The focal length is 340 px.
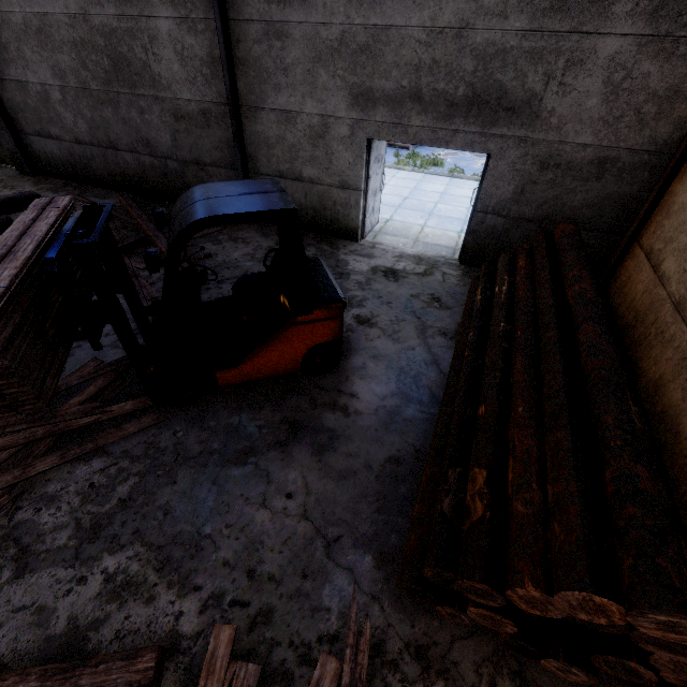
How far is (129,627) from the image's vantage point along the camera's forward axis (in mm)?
2801

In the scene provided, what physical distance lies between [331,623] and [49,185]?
13632 mm

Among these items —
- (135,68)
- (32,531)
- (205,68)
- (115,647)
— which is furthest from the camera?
(135,68)

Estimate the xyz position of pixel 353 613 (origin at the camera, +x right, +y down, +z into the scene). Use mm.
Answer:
(86, 2267, 2885)

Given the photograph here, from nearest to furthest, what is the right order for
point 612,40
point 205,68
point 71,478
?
1. point 71,478
2. point 612,40
3. point 205,68

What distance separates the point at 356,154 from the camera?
705 centimetres

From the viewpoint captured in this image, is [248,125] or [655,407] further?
[248,125]

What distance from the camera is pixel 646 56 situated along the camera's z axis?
4824mm

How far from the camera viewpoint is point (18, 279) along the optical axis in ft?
9.69

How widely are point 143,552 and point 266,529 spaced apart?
1.13m

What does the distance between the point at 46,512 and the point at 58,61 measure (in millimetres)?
10588

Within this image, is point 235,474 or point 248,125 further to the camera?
point 248,125

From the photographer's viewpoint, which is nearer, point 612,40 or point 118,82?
point 612,40

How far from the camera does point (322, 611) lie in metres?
2.93

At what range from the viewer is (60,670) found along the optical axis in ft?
8.00

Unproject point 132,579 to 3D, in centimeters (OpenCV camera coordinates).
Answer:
(-187, 209, 305)

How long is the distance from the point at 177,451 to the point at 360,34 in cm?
714

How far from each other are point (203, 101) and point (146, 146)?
7.79 feet

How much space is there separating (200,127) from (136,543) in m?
8.49

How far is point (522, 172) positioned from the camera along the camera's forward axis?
619 centimetres

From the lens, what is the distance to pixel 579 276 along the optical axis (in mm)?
4062

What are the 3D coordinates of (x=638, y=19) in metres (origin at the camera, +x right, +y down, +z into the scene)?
(3.99, -4.39, 4.66)

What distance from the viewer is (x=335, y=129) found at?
6.92 metres
